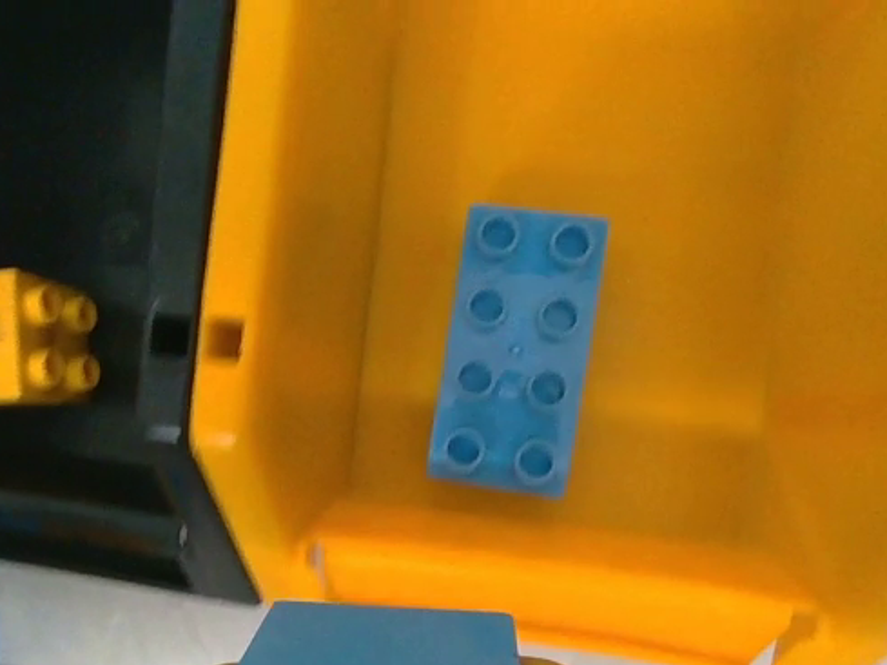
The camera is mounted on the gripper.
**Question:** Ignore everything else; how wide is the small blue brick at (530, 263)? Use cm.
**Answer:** 3.1 cm

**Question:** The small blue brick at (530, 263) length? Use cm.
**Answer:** 6.3 cm

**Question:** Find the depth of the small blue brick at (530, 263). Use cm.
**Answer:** 16.0 cm

